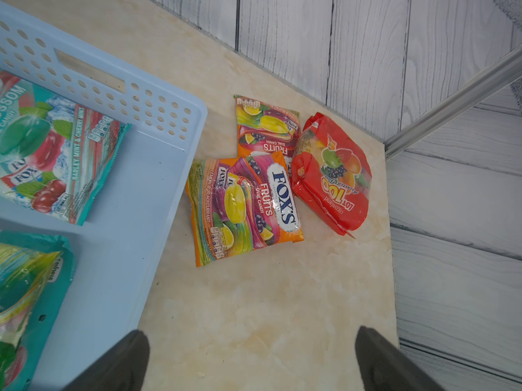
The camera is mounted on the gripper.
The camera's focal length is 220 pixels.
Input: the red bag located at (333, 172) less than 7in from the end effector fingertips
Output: No.
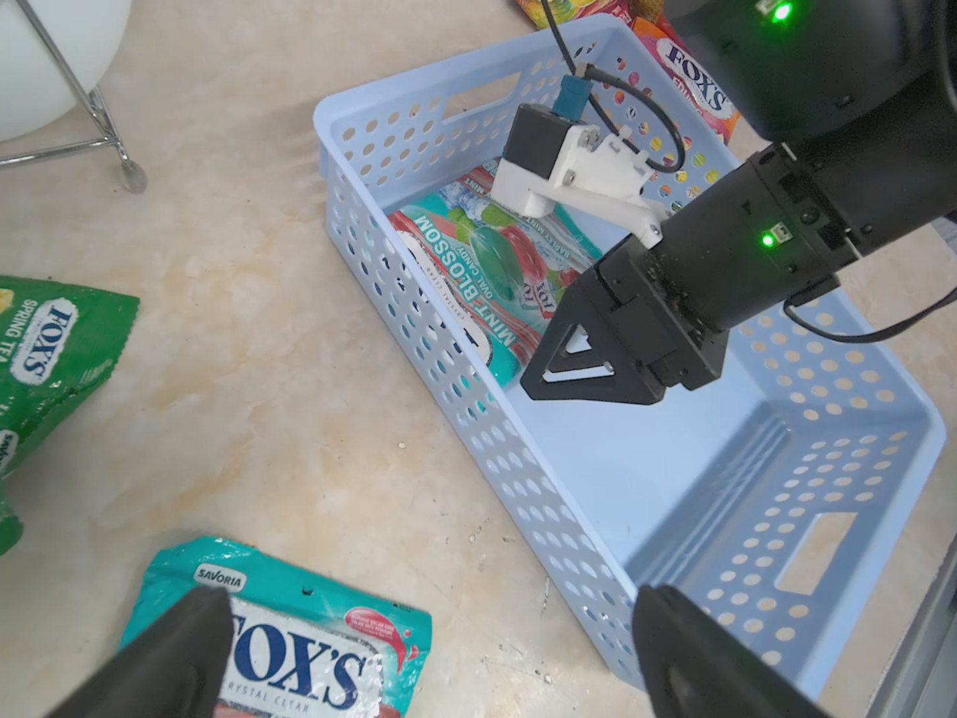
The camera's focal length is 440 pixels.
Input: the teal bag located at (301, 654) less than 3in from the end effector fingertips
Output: No.
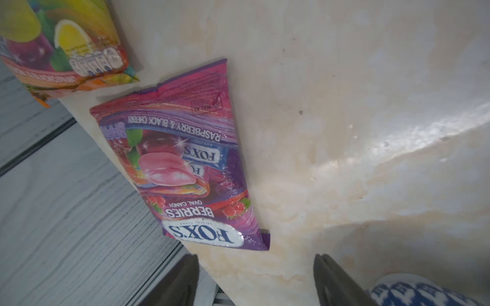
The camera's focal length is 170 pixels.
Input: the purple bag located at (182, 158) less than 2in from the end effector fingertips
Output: No.
